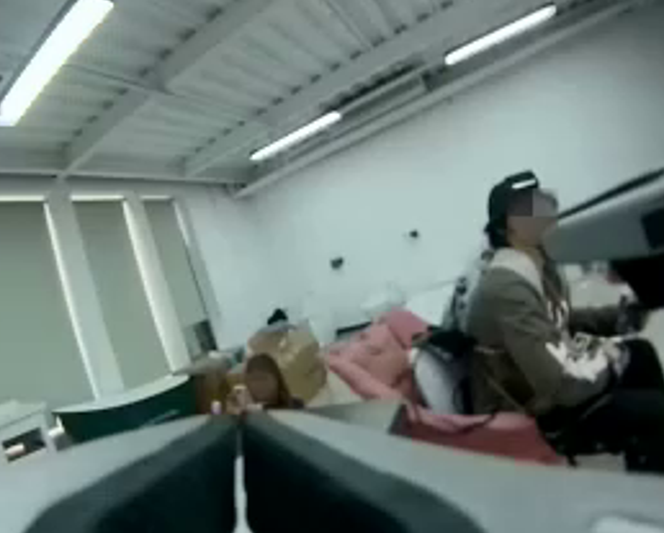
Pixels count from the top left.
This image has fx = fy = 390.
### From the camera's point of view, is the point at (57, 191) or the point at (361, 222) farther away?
The point at (361, 222)

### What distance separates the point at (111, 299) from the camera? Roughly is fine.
About 11 ft

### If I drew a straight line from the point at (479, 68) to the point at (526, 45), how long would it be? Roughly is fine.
About 2 ft

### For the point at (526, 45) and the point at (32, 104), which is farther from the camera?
The point at (526, 45)

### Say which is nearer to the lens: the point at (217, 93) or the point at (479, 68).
The point at (217, 93)

